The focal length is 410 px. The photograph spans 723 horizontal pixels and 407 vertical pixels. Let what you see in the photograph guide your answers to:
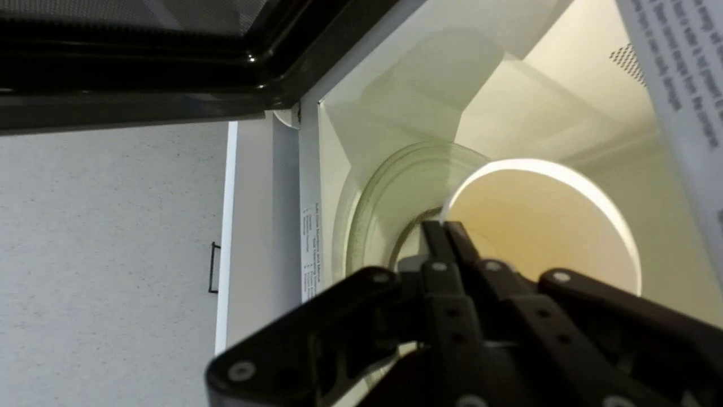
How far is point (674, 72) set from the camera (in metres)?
0.125

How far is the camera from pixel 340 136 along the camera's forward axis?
30.9 cm

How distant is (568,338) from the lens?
0.089 metres

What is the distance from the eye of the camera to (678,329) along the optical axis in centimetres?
9.7

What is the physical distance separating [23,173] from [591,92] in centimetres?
78.5

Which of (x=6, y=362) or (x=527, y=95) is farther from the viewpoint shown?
(x=6, y=362)

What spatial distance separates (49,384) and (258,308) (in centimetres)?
52.9

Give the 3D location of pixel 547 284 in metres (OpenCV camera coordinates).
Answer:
(0.053, 0.023, 0.120)

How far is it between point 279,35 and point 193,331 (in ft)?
2.036

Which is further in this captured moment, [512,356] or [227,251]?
[227,251]

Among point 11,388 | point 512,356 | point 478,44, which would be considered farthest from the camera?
point 11,388

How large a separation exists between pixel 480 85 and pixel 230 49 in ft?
0.614

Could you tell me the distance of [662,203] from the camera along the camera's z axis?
1.284 ft

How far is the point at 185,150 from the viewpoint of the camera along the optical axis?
819 millimetres

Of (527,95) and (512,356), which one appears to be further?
(527,95)

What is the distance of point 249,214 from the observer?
0.978 ft

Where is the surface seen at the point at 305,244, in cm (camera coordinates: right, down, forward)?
(-4.1, 2.7, 28.8)

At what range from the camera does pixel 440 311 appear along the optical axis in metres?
0.097

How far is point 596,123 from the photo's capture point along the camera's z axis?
1.248 ft

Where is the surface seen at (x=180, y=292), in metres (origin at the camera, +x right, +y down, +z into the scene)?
(-0.325, 0.154, 0.730)

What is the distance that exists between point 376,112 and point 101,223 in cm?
58.9

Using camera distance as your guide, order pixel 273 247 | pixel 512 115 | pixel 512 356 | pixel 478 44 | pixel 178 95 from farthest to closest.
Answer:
pixel 512 115
pixel 273 247
pixel 478 44
pixel 178 95
pixel 512 356

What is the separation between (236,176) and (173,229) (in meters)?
0.527
